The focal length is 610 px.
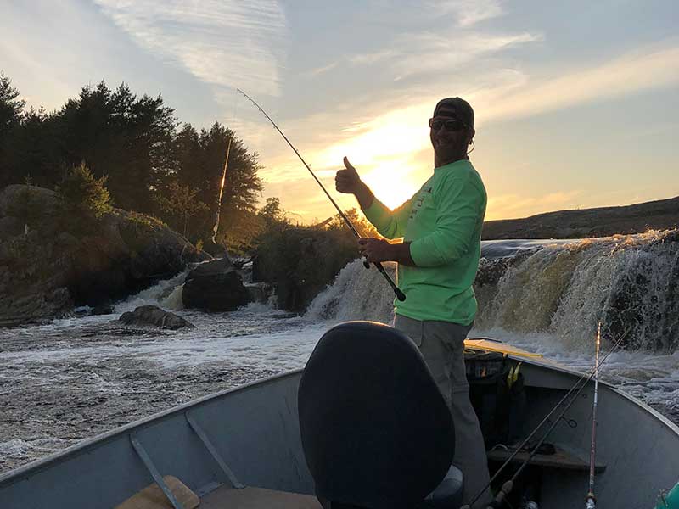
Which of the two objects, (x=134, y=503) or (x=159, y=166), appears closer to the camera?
(x=134, y=503)

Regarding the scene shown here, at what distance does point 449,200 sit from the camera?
2535mm

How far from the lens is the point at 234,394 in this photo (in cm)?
345

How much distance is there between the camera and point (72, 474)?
7.87 ft

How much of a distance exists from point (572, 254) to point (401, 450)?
13.4 m

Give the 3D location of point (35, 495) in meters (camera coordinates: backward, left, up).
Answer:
(-2.22, 1.11, -0.88)

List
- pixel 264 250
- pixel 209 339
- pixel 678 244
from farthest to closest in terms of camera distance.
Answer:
pixel 264 250
pixel 209 339
pixel 678 244

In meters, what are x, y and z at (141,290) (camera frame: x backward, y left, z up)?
(-27.44, 8.94, -1.63)

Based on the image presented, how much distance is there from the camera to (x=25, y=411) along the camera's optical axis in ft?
29.6

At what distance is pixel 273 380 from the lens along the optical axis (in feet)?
12.3

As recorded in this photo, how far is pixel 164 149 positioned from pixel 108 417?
3884 cm

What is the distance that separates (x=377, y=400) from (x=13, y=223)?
29.4 metres

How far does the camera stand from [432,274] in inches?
103

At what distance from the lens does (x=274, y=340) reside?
54.3 ft

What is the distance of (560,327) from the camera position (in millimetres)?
13016

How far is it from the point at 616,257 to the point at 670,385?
362 cm

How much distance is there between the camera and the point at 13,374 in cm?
1153

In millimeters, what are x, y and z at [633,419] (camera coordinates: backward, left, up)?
(-3443, -1665, -934)

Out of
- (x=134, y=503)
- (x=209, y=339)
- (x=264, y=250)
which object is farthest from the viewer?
(x=264, y=250)

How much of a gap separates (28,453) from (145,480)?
554cm

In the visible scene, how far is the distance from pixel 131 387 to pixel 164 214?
33944mm

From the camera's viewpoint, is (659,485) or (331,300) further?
(331,300)

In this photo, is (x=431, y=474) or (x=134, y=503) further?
(x=134, y=503)
